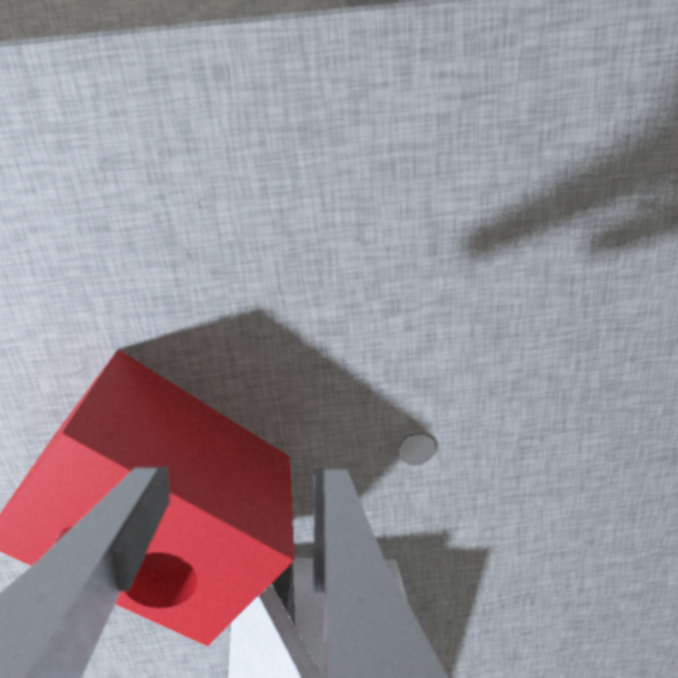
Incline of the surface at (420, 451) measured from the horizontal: 0°
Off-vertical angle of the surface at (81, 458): 90°
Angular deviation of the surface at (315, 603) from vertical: 0°
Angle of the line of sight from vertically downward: 24°
